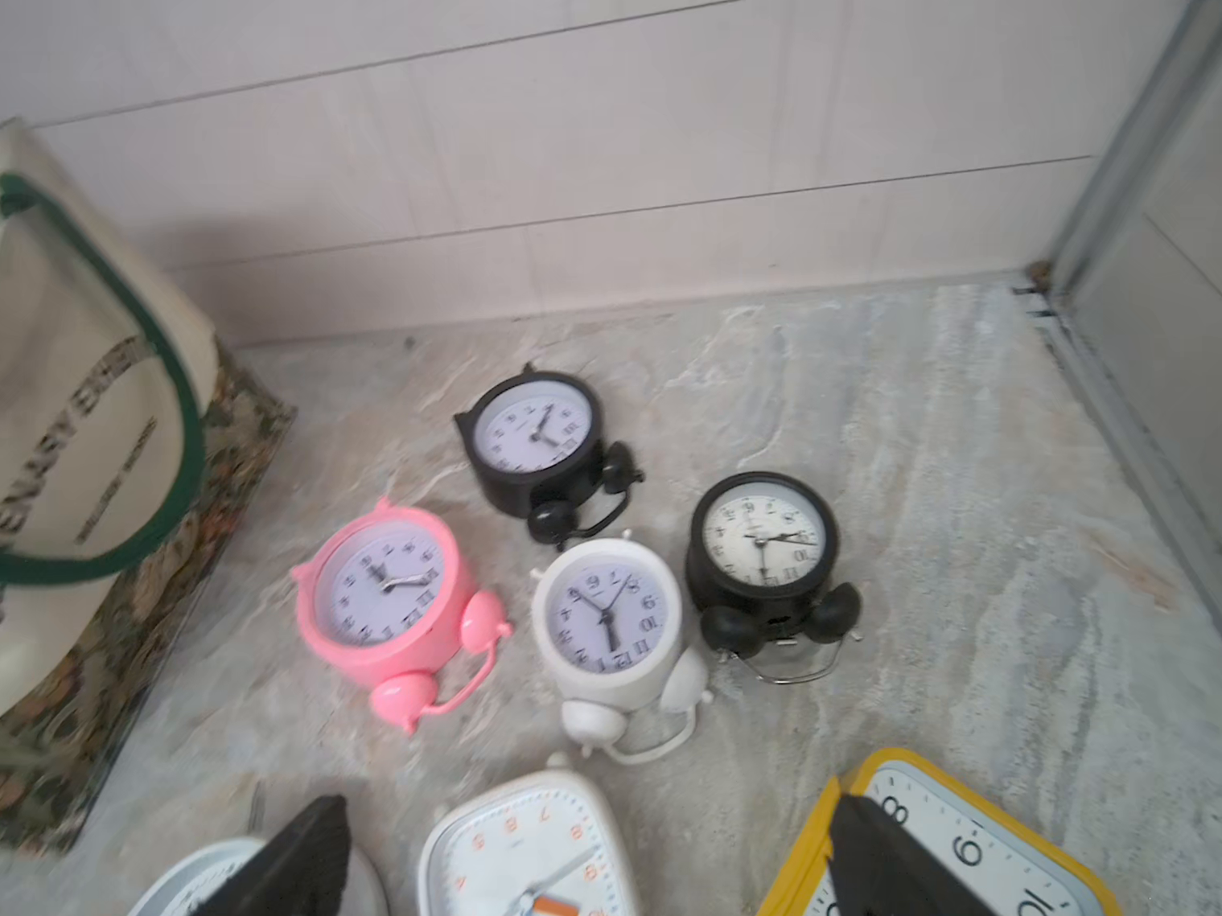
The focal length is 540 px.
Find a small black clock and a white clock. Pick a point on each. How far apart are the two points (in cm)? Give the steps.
Small black clock: pixel (541, 460), depth ≈ 39.7 cm
White clock: pixel (525, 866), depth ≈ 25.2 cm
Offset in the image plane ≈ 18.7 cm
Depth offset = 39.7 - 25.2 = 14.5 cm
Straight-line distance = sqrt(offset in the image plane^2 + depth offset^2) = sqrt(18.7^2 + 14.5^2) = 23.7 cm
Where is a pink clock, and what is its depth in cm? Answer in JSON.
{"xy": [391, 601], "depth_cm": 34.8}
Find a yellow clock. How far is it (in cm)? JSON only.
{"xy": [1034, 886], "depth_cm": 23.4}
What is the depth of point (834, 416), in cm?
41.0
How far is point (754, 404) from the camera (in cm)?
42.9
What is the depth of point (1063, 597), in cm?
31.4
